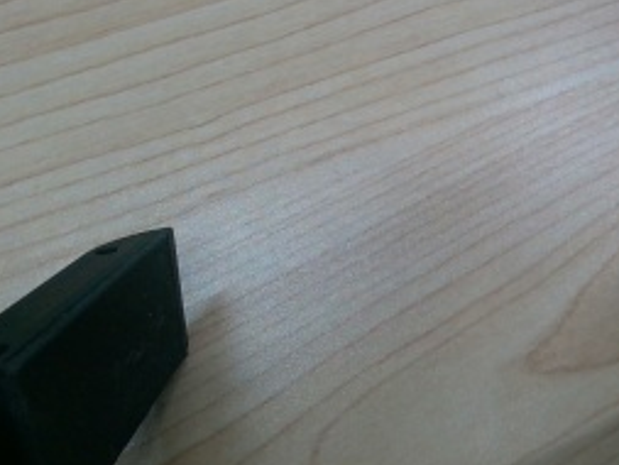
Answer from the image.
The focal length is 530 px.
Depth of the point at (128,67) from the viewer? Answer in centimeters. 13.3 cm
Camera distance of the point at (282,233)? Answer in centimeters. 10.9 cm
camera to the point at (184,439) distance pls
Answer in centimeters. 9.5 cm
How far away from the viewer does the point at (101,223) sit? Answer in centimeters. 11.6 cm
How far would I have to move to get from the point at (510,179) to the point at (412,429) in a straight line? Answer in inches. 2.1 in
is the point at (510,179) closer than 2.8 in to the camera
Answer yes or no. No
